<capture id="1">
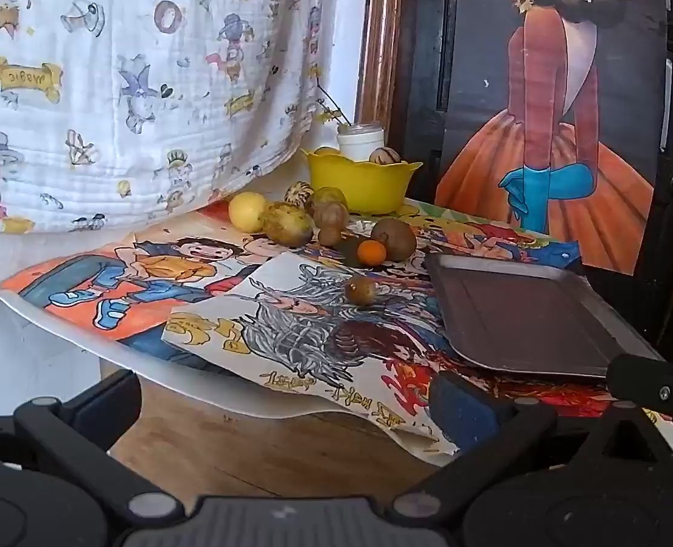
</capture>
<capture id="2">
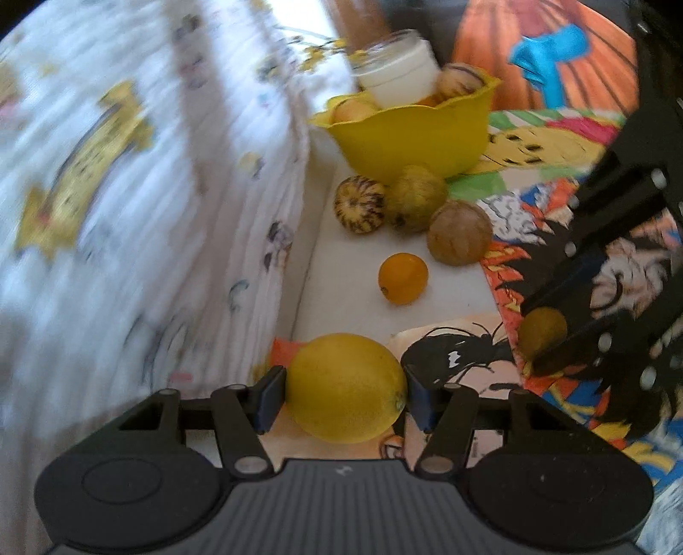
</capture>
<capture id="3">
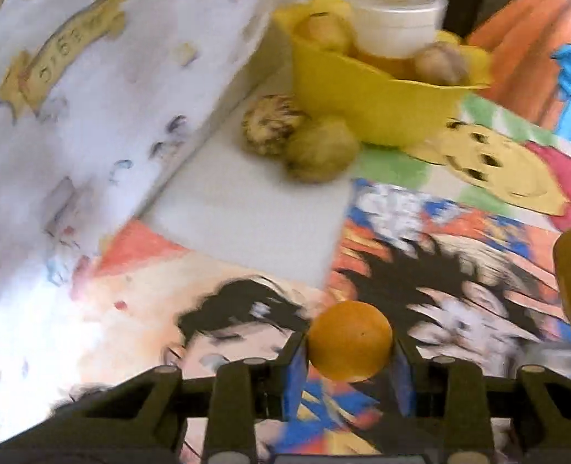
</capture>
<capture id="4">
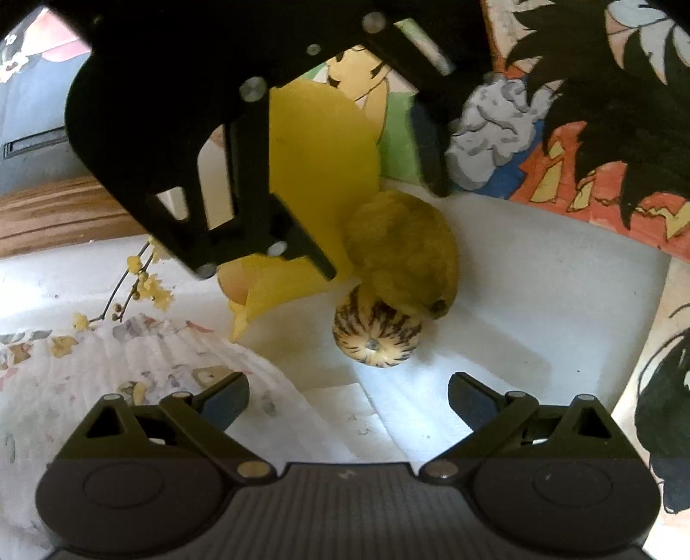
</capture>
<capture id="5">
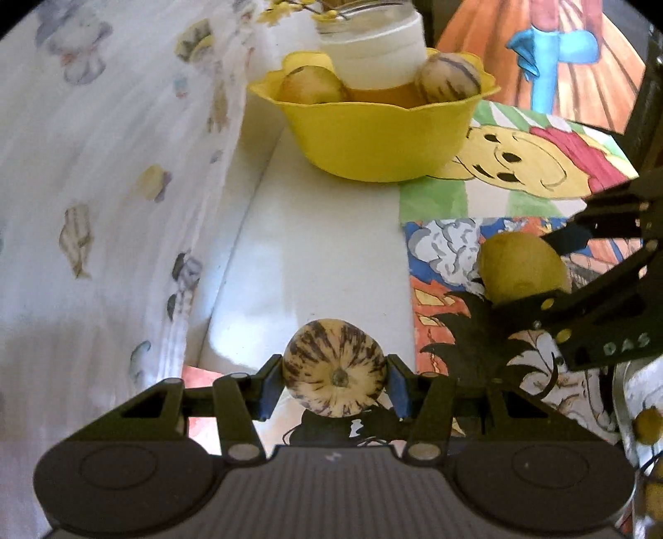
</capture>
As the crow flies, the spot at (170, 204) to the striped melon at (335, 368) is 11 cm.
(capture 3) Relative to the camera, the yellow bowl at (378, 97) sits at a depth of 30 cm.
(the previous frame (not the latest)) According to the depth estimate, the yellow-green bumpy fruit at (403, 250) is 13 cm from the camera.
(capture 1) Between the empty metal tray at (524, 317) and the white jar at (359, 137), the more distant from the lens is the white jar.
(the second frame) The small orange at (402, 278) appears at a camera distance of 20 cm.
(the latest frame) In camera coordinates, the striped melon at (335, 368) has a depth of 13 cm.
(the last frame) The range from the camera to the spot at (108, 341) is 9 cm.
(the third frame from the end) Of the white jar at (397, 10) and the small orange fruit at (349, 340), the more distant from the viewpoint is the white jar.
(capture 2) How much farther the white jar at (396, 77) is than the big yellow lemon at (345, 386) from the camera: 11 cm.
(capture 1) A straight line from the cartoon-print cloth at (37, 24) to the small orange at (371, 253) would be 40 cm long.
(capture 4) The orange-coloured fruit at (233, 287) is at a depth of 21 cm.
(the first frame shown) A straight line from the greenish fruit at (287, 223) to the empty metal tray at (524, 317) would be 28 cm long.
